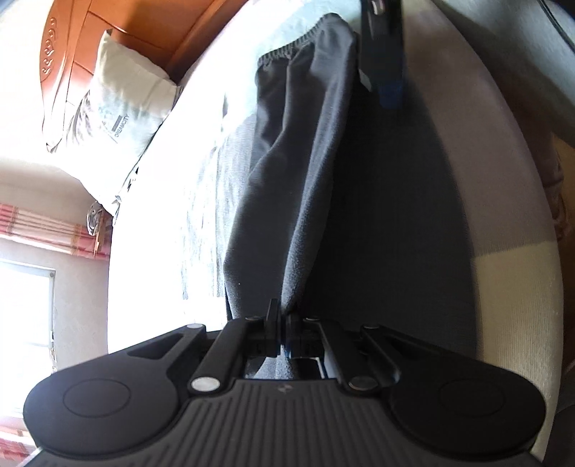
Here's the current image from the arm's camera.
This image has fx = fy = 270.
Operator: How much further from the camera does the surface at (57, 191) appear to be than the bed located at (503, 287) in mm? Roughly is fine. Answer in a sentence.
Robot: The offset in depth of the surface at (57, 191) relative to the bed located at (503, 287) is 1652mm.
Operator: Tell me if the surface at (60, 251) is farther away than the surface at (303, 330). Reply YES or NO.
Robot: YES.
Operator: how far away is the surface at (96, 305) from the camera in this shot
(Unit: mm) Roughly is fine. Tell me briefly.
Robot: The surface at (96, 305) sits 1932mm from the camera.
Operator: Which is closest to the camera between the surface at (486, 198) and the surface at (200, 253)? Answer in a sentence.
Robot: Comparing the surface at (486, 198) with the surface at (200, 253), the nearer to the camera is the surface at (486, 198).
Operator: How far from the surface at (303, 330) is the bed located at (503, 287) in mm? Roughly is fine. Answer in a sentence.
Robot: The actual distance between the bed located at (503, 287) and the surface at (303, 330) is close to 110mm.
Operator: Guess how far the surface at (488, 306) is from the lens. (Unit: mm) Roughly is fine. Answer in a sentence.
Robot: The camera sees the surface at (488, 306) at a depth of 110mm.
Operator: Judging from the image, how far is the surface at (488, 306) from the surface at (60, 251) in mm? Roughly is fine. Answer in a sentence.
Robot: Measured point to point, the surface at (488, 306) and the surface at (60, 251) are 2721mm apart.
